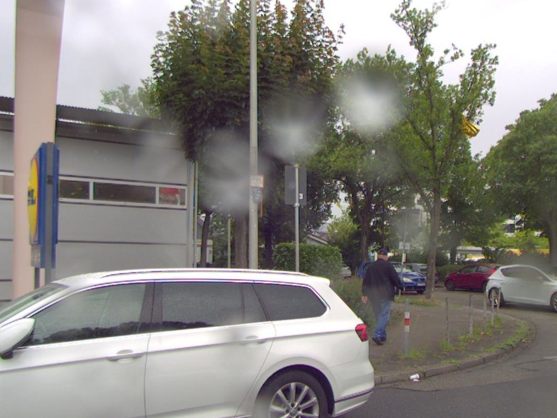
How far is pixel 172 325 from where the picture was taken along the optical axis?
3.91 meters

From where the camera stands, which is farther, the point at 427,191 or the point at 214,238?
the point at 214,238

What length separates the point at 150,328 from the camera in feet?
12.8

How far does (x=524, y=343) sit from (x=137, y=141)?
1131cm

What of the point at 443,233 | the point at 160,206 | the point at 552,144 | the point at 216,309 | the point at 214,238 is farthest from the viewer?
the point at 214,238

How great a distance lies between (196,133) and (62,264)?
6808mm

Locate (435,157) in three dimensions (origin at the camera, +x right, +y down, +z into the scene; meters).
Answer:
(5.36, -1.66, 18.77)

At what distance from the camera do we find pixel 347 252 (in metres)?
46.8

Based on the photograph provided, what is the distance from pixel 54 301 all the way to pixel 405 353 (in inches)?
228

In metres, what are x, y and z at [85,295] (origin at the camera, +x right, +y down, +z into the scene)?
(-1.41, 0.61, 3.98)

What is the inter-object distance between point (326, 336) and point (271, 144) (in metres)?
6.11

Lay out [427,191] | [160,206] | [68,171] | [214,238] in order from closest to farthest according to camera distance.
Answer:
[68,171]
[160,206]
[427,191]
[214,238]

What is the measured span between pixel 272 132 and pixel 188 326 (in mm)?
6456

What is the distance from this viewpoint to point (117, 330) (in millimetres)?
3801

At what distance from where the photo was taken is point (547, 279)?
1686 cm

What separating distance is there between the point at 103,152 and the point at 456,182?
1012 inches

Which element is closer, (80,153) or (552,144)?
(80,153)

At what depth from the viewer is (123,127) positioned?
15.5m

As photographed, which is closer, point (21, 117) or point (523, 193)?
point (21, 117)

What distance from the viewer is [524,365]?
7.87 metres

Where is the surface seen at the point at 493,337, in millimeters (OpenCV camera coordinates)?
(3999, 2283, 9972)

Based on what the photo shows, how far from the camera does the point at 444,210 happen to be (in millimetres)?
36423

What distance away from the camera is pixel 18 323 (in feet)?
11.3
